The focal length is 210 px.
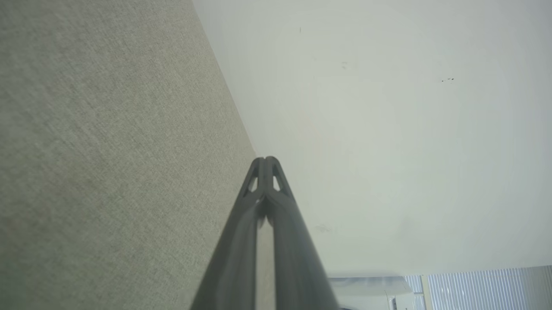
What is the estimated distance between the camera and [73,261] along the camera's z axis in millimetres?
120

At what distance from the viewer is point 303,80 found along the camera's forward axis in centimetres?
57.1

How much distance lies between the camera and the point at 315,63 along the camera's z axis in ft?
1.786

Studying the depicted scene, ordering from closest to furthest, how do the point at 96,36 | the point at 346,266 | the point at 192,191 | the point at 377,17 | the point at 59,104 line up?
the point at 59,104 → the point at 96,36 → the point at 192,191 → the point at 377,17 → the point at 346,266

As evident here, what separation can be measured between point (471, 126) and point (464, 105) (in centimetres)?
8.8

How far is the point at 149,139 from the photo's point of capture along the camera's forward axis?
0.612 feet

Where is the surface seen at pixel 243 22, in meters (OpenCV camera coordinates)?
(-0.075, -0.297, 0.499)

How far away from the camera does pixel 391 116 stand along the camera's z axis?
61.7cm

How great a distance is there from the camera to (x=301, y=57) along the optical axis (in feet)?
1.767

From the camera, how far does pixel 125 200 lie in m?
0.156

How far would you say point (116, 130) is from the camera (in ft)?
0.516

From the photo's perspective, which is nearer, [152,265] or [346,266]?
[152,265]

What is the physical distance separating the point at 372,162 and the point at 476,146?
32.7 cm

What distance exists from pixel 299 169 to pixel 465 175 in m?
0.593

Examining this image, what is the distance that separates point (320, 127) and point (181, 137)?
0.491m

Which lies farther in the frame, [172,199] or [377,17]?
[377,17]

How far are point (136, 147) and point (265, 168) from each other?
133 mm

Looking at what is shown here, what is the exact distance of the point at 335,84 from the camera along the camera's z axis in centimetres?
57.2

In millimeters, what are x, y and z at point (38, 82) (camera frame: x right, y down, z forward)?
(-135, -37, 114)

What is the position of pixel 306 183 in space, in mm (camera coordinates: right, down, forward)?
(120, 137, 797)

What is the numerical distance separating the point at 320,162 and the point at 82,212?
2.182 feet

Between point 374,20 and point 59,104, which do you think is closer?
point 59,104

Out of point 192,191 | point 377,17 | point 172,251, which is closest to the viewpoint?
point 172,251
